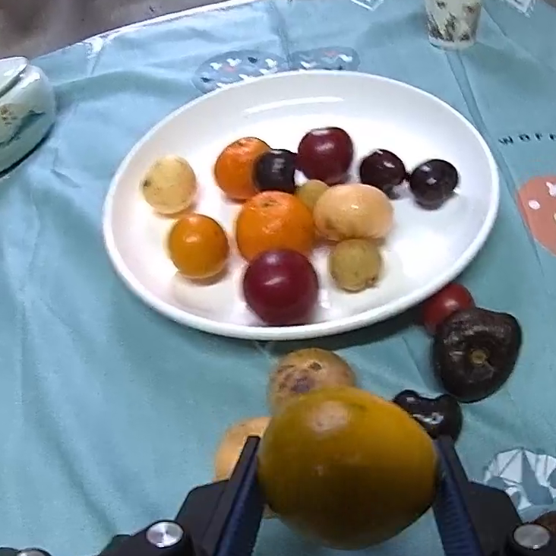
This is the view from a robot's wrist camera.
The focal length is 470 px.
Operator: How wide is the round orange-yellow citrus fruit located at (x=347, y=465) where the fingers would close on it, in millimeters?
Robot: Probably around 40 mm.
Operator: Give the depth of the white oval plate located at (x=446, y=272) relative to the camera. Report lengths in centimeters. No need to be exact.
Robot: I'd estimate 23 cm.
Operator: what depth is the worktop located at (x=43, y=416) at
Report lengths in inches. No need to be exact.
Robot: The depth is 9 in.
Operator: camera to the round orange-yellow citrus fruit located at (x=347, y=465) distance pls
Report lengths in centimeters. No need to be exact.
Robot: The depth is 9 cm.
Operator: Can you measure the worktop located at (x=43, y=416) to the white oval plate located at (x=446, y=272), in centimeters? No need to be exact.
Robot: About 23 cm apart.
